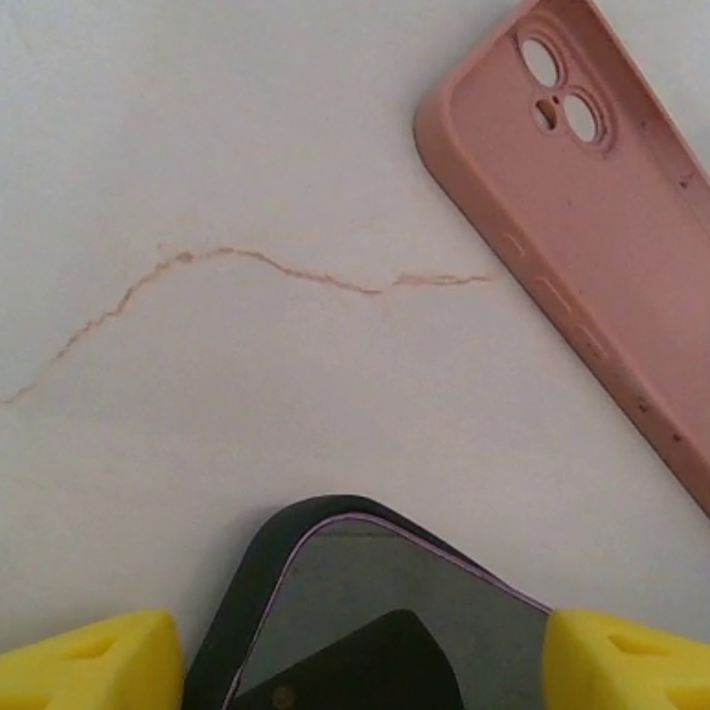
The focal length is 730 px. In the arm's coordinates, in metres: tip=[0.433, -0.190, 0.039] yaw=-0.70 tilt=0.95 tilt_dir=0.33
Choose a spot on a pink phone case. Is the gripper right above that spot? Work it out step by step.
Pink phone case: at (644, 251)
Spot straight below the gripper: (317, 645)
Gap right in the image: about 0.100 m
Gap up in the image: about 0.094 m
Image right, in the arm's axes = (cos(yaw), sin(yaw)) = (cos(-0.70), sin(-0.70)) = (0.765, -0.644)
Image up, in the arm's axes = (-sin(yaw), cos(yaw)) = (0.644, 0.765)
Move = gap right * image right + gap up * image up = 0.100 * (0.765, -0.644) + 0.094 * (0.644, 0.765) = (0.137, 0.008) m
Goal = tip + move = (0.433, -0.190) + (0.137, 0.008) = (0.570, -0.182) m
Distance to move = sqrt(0.137^2 + 0.008^2) = 0.137 m
Lined up (within 0.02 m)? 0.137 >= 0.02, so no
